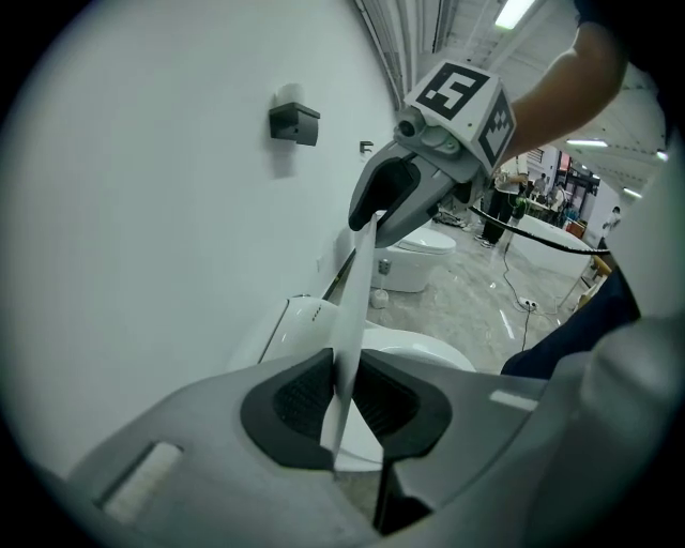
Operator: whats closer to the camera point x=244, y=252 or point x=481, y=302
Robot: point x=244, y=252
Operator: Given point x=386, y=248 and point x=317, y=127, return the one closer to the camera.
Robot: point x=317, y=127
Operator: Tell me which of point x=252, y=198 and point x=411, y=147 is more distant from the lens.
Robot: point x=252, y=198
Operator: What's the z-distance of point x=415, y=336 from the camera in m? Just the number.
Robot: 0.475
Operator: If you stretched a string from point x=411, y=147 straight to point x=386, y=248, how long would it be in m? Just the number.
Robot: 0.929
